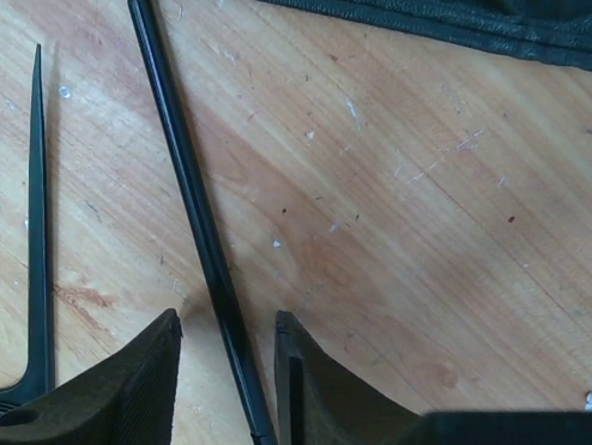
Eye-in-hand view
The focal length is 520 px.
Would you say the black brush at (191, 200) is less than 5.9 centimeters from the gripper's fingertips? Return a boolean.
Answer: true
